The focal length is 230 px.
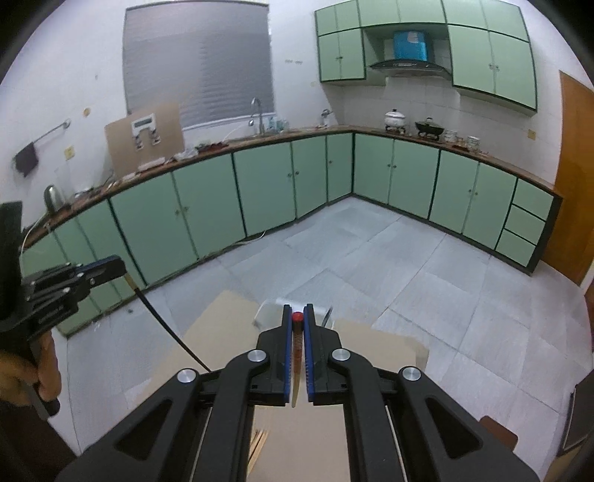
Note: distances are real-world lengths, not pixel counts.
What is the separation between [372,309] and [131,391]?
141.6 centimetres

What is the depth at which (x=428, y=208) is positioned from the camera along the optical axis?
6.135 feet

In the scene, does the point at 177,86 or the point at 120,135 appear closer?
the point at 120,135

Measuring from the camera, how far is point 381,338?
51.0 centimetres

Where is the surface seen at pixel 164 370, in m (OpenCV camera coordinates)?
(-0.332, 0.298, 0.446)

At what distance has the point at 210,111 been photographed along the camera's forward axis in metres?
1.621

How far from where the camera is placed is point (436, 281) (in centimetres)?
133.5

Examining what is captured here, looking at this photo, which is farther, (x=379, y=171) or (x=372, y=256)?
(x=379, y=171)

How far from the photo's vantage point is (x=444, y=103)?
1.597 metres

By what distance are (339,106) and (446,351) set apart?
2892 mm

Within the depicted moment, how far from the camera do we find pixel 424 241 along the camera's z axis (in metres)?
1.729

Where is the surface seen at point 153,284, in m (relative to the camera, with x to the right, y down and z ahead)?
(-1.045, 0.236, 1.417)

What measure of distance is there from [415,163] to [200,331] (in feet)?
6.834

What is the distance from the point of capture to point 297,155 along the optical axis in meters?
1.766

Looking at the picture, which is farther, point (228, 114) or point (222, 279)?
point (228, 114)

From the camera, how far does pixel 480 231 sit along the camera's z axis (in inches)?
59.73

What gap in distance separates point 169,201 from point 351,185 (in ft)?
6.293

